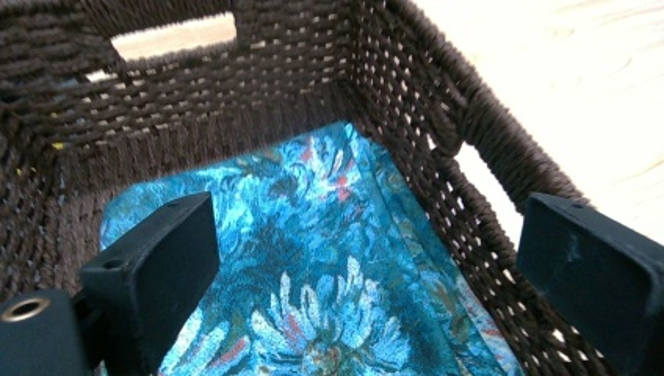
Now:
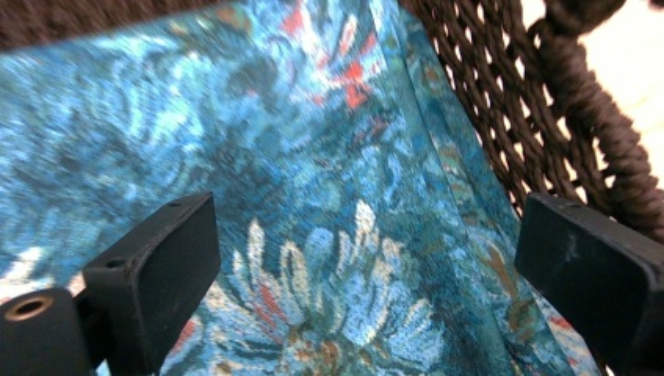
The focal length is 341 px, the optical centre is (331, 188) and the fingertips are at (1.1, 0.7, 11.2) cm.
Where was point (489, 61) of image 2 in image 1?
[422, 170]
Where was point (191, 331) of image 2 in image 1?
[243, 345]
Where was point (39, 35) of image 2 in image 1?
[156, 169]
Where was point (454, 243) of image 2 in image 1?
[411, 280]
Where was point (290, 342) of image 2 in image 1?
[307, 352]
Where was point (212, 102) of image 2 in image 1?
[258, 202]
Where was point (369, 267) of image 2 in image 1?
[357, 297]
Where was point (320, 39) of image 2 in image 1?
[322, 164]
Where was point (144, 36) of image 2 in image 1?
[223, 168]
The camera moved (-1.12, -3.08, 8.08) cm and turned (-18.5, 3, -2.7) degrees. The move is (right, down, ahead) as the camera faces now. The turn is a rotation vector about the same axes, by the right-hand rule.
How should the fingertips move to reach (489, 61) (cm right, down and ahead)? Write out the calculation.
In image 1: (422, 170)
Lens distortion: small
Corrected for the turn = (422, 170) rotated by (18.5, -3, 2.7) degrees = (412, 59)
Parallax in x = 412 - 489 = -77 px
Pixels from centre = 412 - 331 = 81 px
Depth = (focal length * move right - pixels from centre * move ahead) / parallax = (341 * (-1.12) - 81 * 8.08) / (-77) = (-381.92 - 654.48) / (-77) = -1036.4 / (-77) = 13.5 cm
Right of the camera = (x - centre x) * depth / focal length = (489 - 331) * 13.5 / 341 = 6.3 cm
Down from the camera = (y - centre y) * depth / focal length = (61 - 188) * 13.5 / 341 = -5.0 cm
From the fingertips = (right, down, depth) - fingertips = (6.3, -5.0, 13.5) - (1.1, 0.7, 11.2) = (5.2, -5.7, 2.3) cm
Between the fingers? no
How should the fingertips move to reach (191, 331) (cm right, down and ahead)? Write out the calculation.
In image 1: (243, 345)
Lens distortion: small
Corrected for the turn = (243, 345) rotated by (18.5, -3, 2.7) degrees = (228, 222)
Parallax in y = 222 - 331 = -109 px
Pixels from centre = 222 - 188 = 34 px
Depth = (focal length * move down - pixels from centre * move ahead) / parallax = (341 * (-3.08) - 34 * 8.08) / (-109) = (-1050.28 - 274.72) / (-109) = -1325 / (-109) = 12.2 cm
Right of the camera = (x - centre x) * depth / focal length = (191 - 331) * 12.2 / 341 = -5.0 cm
Down from the camera = (y - centre y) * depth / focal length = (331 - 188) * 12.2 / 341 = 5.1 cm
From the fingertips = (right, down, depth) - fingertips = (-5.0, 5.1, 12.2) - (1.1, 0.7, 11.2) = (-6.1, 4.4, 1.0) cm
Between the fingers? no
